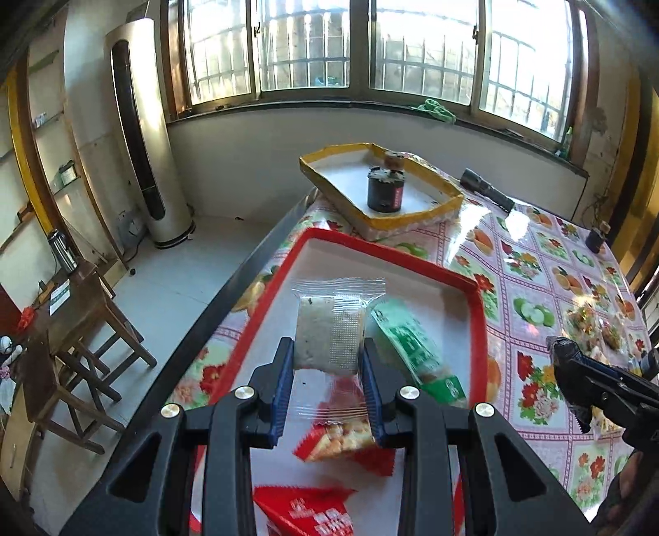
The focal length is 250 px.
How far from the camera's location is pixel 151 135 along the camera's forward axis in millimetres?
1115

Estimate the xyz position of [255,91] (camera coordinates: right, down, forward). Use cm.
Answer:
(-43.0, -112.9, 118.6)

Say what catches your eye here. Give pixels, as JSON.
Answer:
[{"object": "clear-wrapped pale cake", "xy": [330, 334]}]

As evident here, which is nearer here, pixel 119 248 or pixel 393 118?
pixel 393 118

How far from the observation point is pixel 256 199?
5.373 feet

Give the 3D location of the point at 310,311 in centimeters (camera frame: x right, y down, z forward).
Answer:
(-0.8, 1.6, 12.0)

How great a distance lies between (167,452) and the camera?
0.05 metres

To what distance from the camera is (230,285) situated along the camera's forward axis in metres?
0.32

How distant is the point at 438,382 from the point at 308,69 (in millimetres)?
1670

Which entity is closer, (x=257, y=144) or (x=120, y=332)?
(x=120, y=332)

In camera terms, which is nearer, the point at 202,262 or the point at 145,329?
the point at 145,329

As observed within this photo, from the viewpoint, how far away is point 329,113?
1101 millimetres

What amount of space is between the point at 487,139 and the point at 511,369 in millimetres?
1190

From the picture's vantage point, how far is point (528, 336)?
25.4 cm

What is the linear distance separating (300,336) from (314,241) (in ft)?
0.55

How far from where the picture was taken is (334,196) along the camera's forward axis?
37.2 cm

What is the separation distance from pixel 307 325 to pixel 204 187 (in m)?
1.95

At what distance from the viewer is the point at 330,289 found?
0.809 ft
